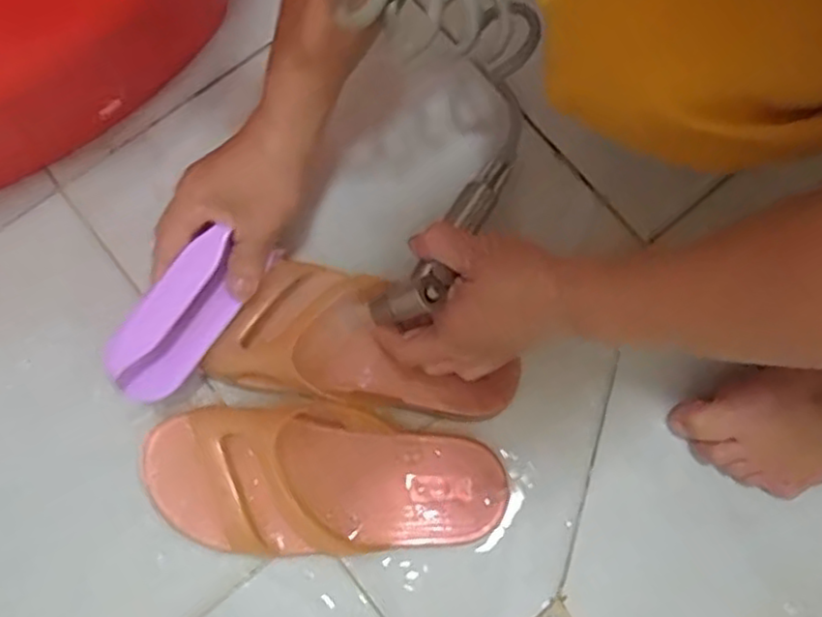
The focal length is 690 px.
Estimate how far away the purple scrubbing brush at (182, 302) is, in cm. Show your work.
Edge pixels: (231, 230), (112, 379)
Actual size parallel to the image plane ≈ 11.6 cm
Size in pixels = sqrt((231 - 112)^2 + (379 - 230)^2) = 191 px
Depth = focal length * actual size / size in pixels = 690 * 11.6 / 191 = 41.9 cm
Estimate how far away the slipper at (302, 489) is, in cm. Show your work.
Edge pixels: (141, 478), (507, 478)
Actual size parallel to the image plane ≈ 23.3 cm
Size in pixels = 507 - 141 = 366 px
Depth = focal length * actual size / size in pixels = 690 * 23.3 / 366 = 43.9 cm
